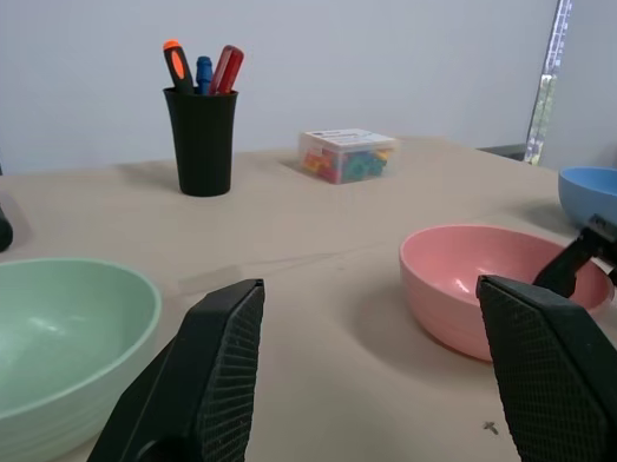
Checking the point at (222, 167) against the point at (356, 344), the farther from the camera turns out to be the point at (222, 167).
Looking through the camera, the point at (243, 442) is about 77 mm away.
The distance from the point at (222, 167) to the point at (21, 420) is 436 mm.
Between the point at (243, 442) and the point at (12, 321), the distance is 265 mm.
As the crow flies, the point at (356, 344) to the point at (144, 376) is 257 mm.
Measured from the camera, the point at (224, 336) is 72 mm away.
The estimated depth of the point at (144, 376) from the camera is 67 mm.
